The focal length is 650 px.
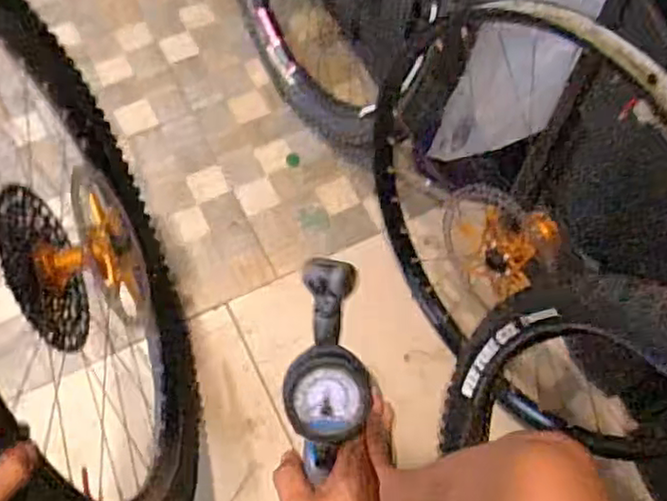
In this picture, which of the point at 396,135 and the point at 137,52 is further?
the point at 137,52

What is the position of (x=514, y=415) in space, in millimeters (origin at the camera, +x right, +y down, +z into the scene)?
(290, 263, 1028)

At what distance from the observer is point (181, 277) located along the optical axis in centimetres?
113.2

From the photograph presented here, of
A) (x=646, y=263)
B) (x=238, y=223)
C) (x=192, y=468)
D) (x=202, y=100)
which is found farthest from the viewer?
(x=202, y=100)

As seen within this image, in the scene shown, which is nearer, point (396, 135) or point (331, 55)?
point (396, 135)

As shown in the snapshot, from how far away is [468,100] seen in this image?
902mm

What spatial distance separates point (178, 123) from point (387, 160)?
468mm

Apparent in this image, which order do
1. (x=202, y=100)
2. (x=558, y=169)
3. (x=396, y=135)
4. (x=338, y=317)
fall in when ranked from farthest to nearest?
(x=202, y=100) → (x=396, y=135) → (x=558, y=169) → (x=338, y=317)

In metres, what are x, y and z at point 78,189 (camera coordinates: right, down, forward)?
(-0.280, -0.066, 0.731)

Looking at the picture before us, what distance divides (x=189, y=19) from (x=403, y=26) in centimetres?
61.8

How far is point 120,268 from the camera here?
2.489ft

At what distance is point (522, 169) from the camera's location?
76.1cm

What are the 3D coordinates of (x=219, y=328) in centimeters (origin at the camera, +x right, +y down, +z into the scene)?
(-18.9, 13.0, 109.4)

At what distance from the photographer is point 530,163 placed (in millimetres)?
749

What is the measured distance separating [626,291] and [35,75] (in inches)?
29.80

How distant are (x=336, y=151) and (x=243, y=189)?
7.47 inches

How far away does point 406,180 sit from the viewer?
116.2 cm

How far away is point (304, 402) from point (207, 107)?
960 millimetres

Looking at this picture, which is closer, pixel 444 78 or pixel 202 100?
pixel 444 78

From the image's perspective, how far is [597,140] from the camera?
662 millimetres

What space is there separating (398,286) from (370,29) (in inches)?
16.90

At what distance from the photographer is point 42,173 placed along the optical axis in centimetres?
79.6

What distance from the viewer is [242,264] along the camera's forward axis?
113.8 cm
